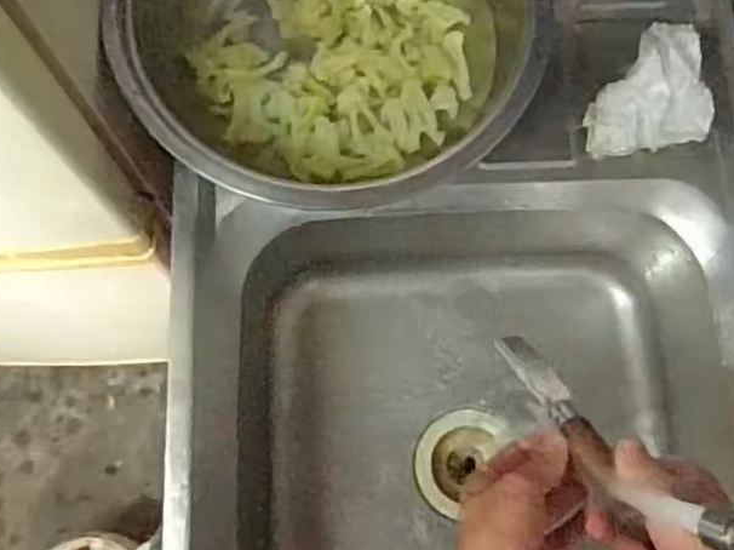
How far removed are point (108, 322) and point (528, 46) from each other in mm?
1039

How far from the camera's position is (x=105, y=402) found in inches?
55.16

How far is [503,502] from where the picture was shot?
483 millimetres

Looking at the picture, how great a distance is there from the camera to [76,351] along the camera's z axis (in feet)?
4.625

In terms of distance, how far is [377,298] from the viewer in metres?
0.811

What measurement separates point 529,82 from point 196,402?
1.179 ft

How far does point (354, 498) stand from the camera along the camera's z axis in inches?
30.28

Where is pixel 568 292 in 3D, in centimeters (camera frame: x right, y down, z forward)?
(21.1, 1.8, 80.3)

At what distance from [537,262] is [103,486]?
38.05 inches

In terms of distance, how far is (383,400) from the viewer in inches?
31.28

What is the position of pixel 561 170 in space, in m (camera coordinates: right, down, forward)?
(0.173, -0.093, 0.681)

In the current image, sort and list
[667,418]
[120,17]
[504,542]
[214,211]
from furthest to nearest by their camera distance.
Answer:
[667,418]
[214,211]
[120,17]
[504,542]

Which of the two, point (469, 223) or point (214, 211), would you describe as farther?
point (469, 223)

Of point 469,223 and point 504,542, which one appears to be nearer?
point 504,542

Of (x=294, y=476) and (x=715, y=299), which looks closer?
(x=715, y=299)

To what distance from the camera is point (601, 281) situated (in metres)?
0.792

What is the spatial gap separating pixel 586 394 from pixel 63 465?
1002 millimetres

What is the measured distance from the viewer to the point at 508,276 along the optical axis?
815 mm

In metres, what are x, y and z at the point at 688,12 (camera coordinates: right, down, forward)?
(0.300, -0.244, 0.711)

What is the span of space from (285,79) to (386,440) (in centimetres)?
36.9

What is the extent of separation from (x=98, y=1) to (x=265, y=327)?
0.338 meters

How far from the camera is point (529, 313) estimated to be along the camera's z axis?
0.813 m

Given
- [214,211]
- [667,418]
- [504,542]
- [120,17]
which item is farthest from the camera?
[667,418]
